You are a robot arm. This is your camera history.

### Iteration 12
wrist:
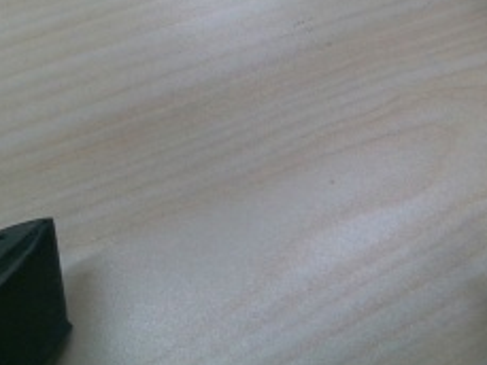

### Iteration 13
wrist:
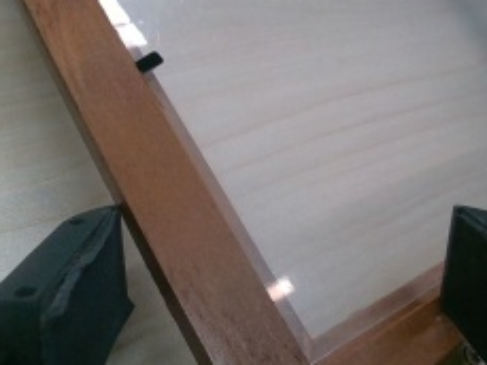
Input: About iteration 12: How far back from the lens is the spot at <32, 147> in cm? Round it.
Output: It's roughly 12 centimetres from the lens.
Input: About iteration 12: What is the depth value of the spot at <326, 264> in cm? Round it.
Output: The depth is 10 centimetres.

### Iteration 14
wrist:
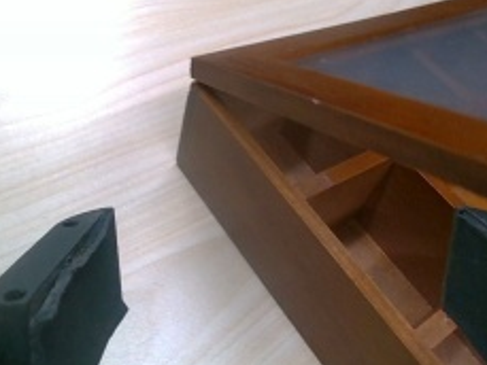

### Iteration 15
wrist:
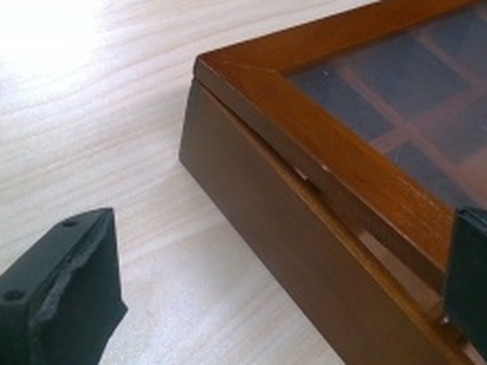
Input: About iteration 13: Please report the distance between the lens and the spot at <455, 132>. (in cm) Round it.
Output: Roughly 21 centimetres.
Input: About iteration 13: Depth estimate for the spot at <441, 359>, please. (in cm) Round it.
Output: 9 centimetres or so.
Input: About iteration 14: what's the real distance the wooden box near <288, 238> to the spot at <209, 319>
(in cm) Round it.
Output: Looks like 5 centimetres.
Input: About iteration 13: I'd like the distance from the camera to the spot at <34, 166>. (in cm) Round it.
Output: 13 centimetres or so.
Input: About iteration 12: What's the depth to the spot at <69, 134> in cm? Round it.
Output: I'd say 12 centimetres.
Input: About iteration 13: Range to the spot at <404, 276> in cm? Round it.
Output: Around 16 centimetres.
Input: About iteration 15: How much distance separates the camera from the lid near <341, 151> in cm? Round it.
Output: Roughly 17 centimetres from the viewpoint.
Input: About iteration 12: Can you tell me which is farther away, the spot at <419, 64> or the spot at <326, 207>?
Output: the spot at <419, 64>
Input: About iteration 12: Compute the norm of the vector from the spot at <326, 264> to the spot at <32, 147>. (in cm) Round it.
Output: I'd say 8 centimetres.
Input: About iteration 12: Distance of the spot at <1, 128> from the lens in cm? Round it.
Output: 12 centimetres, roughly.
